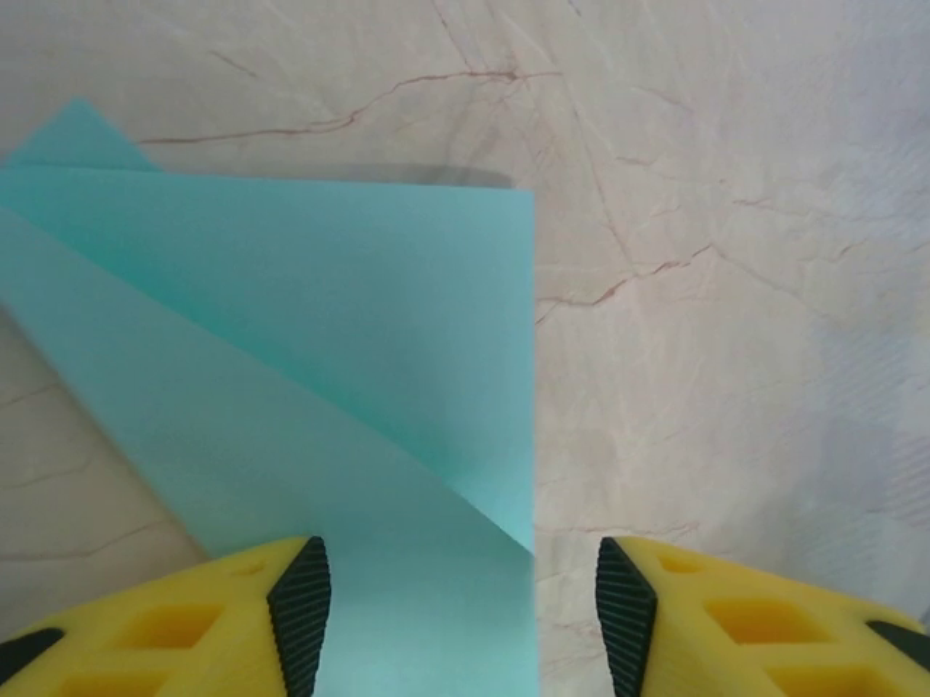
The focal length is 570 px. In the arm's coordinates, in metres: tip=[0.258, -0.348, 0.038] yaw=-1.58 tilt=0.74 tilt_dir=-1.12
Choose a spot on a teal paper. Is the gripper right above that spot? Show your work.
Teal paper: pixel (301, 355)
Spot straight below the gripper: (408, 533)
Offset right in the image: about -0.019 m
Offset up in the image: about 0.035 m
Image right, in the arm's axes = (cos(yaw), sin(yaw)) = (cos(-1.58), sin(-1.58)) = (-0.009, -1.000)
Image up, in the arm's axes = (-sin(yaw), cos(yaw)) = (1.000, -0.009)
Move = offset right * image right + offset up * image up = -0.019 * (-0.009, -1.000) + 0.035 * (1.000, -0.009) = (0.035, 0.019) m
Goal = tip + move = (0.258, -0.348) + (0.035, 0.019) = (0.293, -0.329) m
Distance to move = sqrt(0.035^2 + 0.019^2) = 0.040 m
Lined up (within 0.02 m)? 0.040 >= 0.02, so no
